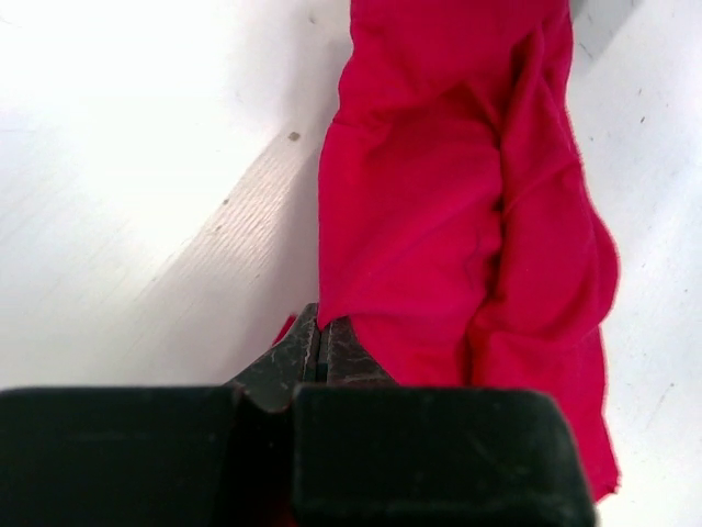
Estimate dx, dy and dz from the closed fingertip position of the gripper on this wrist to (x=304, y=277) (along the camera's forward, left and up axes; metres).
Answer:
(0.099, 0.017, 0.011)

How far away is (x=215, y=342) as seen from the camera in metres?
0.234

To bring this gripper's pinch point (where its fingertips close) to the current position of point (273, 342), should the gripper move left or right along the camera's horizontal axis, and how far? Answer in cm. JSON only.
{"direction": "left", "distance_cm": 3.4}

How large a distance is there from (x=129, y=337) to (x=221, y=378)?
0.052 m

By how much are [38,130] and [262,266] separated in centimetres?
13.1

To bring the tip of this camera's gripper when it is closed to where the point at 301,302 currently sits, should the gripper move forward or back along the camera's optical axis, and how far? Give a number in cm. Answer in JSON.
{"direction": "forward", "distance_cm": 9.8}

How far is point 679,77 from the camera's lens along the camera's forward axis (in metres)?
0.332

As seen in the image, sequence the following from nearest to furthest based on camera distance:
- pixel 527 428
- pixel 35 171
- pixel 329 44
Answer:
pixel 527 428, pixel 35 171, pixel 329 44

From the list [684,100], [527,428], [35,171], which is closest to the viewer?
[527,428]

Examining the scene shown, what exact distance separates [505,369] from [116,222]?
21.8cm

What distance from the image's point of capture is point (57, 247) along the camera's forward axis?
0.215 metres

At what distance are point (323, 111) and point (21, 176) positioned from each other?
16.1 centimetres

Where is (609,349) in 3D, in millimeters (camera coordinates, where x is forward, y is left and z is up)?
(306, -191, -59)

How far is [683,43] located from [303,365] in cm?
41.6

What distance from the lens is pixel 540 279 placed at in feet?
0.736

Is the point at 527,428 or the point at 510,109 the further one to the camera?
the point at 510,109

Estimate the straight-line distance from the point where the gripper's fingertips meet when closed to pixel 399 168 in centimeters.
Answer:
9.7

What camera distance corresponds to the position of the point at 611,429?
30.4cm

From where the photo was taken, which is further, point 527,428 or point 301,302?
point 301,302

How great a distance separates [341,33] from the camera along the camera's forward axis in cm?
26.0

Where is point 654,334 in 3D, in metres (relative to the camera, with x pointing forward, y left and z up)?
(0.318, -0.232, -0.050)

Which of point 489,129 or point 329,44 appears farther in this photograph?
point 329,44

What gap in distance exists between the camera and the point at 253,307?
240 millimetres

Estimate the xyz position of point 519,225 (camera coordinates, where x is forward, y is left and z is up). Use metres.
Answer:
(0.224, -0.092, 0.022)

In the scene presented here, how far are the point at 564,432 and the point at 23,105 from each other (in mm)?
270

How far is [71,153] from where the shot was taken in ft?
0.717

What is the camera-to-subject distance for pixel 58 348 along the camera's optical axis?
8.43 inches
